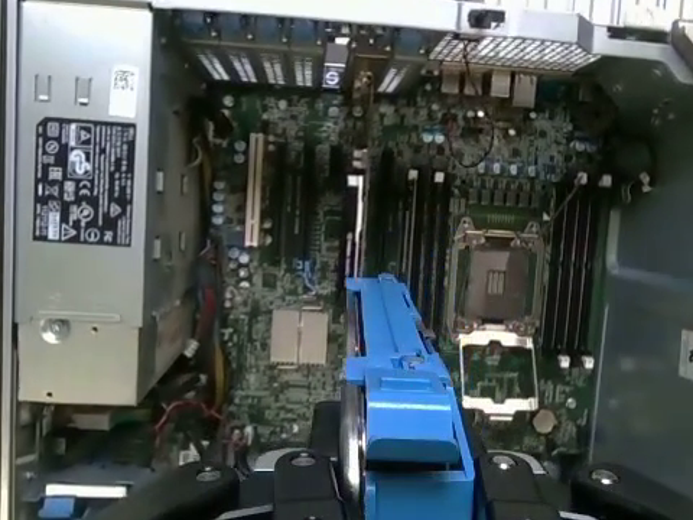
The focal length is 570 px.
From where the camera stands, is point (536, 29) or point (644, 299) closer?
point (536, 29)

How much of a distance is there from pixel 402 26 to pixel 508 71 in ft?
0.495

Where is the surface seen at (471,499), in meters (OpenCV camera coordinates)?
(0.024, 0.046, 0.109)

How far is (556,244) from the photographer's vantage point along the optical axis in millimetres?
464

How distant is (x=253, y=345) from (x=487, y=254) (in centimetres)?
20.0

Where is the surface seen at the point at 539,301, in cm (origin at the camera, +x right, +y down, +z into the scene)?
(15.8, 3.4, 46.7)

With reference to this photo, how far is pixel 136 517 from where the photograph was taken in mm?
96

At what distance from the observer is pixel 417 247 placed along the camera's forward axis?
45.4 cm

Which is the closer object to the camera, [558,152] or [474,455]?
[474,455]

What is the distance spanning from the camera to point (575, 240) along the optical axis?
1.526 feet

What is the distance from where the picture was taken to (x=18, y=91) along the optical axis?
0.286 meters

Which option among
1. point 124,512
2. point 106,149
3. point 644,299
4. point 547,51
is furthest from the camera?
point 644,299

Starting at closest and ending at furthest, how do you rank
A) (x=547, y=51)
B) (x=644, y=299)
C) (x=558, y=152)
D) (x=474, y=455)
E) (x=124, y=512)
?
(x=124, y=512) → (x=474, y=455) → (x=547, y=51) → (x=644, y=299) → (x=558, y=152)

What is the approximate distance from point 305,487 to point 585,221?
0.418m

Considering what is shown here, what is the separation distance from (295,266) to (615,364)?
0.265 meters

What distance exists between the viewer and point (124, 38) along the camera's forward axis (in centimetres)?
28.8

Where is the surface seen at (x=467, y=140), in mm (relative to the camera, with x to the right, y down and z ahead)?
(95, -94, 451)

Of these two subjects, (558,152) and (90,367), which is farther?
(558,152)

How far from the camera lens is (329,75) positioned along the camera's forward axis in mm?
396

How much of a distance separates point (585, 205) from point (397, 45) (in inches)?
8.90

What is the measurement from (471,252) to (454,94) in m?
0.125

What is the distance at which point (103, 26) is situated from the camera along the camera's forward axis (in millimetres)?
286

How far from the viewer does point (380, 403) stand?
4.57 inches
